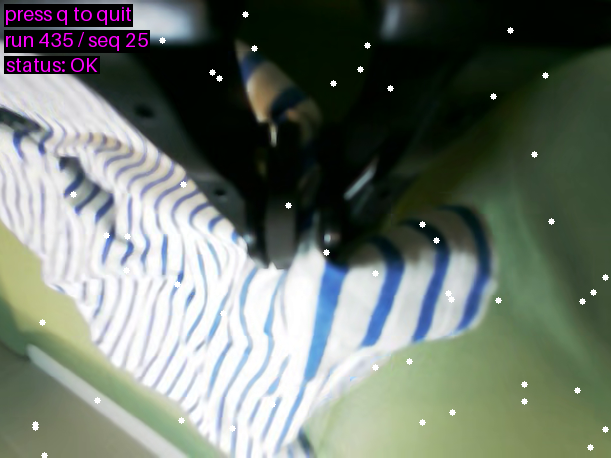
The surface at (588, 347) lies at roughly 201 mm from the camera.
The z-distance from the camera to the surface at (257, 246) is 104 mm.
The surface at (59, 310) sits 488 mm from the camera.
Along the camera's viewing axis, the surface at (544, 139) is 165 mm out.
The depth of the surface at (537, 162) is 171 mm.
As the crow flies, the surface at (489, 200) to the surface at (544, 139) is 39 mm.
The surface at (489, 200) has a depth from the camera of 187 mm.
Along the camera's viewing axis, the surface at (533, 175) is 174 mm out.
